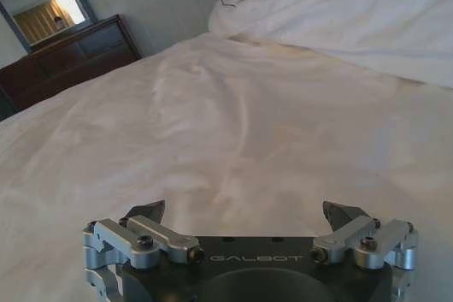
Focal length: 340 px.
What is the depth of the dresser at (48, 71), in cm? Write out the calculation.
Real size ≈ 114.0 cm
Opposite edges: (2, 93), (129, 35)
Size in pixels = √((129 − 2)² + (93 − 35)²) = 140 px
Depth = focal length × real size ÷ size in pixels = 340 × 114.0 ÷ 140 = 276.9 cm
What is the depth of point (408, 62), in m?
0.325
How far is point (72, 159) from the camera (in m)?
0.536
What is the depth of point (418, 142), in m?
0.243
